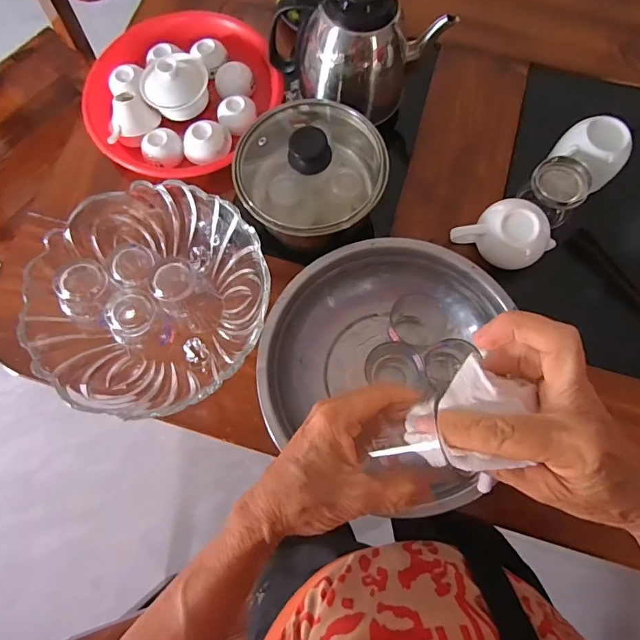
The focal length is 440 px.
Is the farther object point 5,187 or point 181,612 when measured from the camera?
point 5,187

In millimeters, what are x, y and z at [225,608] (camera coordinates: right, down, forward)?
(-55, 168, 262)

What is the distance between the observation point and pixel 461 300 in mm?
474

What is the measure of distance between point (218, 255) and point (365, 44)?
11.15 inches

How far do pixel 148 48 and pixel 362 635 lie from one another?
701mm

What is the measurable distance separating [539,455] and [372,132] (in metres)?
0.36

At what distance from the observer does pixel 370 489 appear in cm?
27.0

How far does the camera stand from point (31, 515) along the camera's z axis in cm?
116.8

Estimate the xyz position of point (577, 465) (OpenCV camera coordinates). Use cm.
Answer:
(12.8, 7.2, 21.9)

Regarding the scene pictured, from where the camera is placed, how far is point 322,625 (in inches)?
13.69

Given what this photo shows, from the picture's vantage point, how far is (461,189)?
0.54 metres

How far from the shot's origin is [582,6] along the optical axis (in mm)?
620

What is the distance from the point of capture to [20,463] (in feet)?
3.85

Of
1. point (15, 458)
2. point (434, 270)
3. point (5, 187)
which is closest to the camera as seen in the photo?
point (434, 270)

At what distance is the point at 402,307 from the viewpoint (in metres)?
0.49

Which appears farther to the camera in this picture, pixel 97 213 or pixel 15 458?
pixel 15 458

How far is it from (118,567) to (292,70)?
112.7 centimetres

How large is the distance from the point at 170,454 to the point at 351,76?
97.4cm

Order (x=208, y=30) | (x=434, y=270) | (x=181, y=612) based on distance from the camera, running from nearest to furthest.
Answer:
(x=181, y=612) < (x=434, y=270) < (x=208, y=30)

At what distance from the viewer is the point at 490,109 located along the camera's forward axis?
0.57 meters

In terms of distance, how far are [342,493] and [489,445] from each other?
3.62 inches

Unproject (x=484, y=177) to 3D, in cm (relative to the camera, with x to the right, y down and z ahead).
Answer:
(20.6, -17.9, 54.1)
